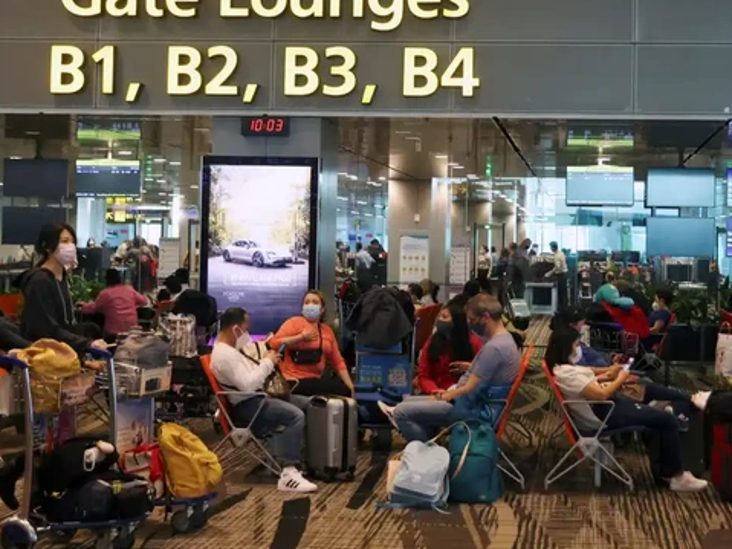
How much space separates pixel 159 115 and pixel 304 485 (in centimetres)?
640

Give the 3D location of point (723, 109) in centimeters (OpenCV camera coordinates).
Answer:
(394, -182, 1113)

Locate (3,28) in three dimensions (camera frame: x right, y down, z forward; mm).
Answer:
(-4115, -2815, 12237)

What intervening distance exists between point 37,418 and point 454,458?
2.63 metres

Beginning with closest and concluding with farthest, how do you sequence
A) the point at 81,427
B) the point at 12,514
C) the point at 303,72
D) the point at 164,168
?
the point at 12,514 → the point at 81,427 → the point at 303,72 → the point at 164,168

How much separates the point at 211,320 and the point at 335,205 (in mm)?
2448

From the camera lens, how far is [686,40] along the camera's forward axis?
11.2 metres

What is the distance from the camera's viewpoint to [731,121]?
11.4 meters

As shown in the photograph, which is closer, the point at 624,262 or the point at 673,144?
the point at 673,144

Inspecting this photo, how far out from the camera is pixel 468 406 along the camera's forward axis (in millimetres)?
7129

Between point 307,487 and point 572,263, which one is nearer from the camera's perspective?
point 307,487

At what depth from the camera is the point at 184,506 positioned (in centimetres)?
621

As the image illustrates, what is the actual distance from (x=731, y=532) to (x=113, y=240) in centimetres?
1384

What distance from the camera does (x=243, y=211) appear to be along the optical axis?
1183 cm

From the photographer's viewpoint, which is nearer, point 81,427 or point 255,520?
point 255,520

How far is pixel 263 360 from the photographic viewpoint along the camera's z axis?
755cm

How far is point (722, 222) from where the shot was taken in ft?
47.9

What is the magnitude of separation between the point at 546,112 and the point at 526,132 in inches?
55.7

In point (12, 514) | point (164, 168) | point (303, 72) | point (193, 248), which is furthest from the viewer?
point (164, 168)

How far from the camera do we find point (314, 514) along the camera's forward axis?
21.9 ft

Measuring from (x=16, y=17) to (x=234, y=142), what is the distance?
113 inches

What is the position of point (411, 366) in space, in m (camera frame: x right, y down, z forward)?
(0.42, 0.83, 9.48)

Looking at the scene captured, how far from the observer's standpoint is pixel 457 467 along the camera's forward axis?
6901 mm
